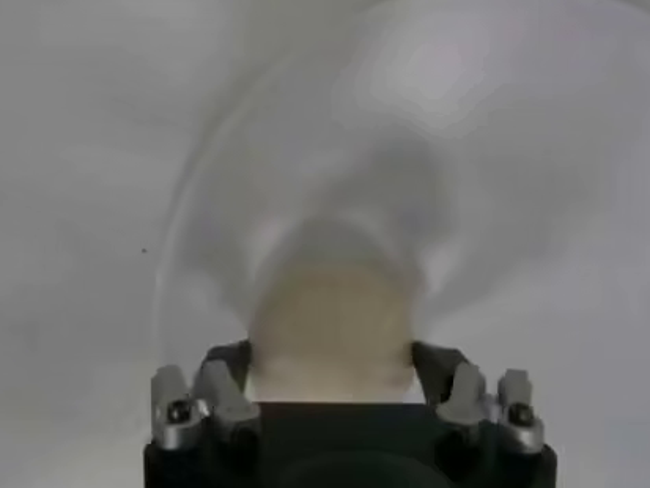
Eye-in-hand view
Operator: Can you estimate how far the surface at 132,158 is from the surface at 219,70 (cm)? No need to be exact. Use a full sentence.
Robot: Taking depth into account, the surface at 219,70 and the surface at 132,158 are 6 centimeters apart.
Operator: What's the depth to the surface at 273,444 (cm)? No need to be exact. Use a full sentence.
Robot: The camera is separated from the surface at 273,444 by 15 centimeters.
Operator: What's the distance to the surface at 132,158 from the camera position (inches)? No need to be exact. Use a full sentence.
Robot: Measured from the camera, the surface at 132,158 is 10 inches away.
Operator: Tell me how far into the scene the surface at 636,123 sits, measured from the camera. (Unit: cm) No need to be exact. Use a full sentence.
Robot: From where the picture was taken, the surface at 636,123 is about 25 centimeters away.
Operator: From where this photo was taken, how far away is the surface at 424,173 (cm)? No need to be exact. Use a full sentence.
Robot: The surface at 424,173 lies at roughly 25 centimeters from the camera.
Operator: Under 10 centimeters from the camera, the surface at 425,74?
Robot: No
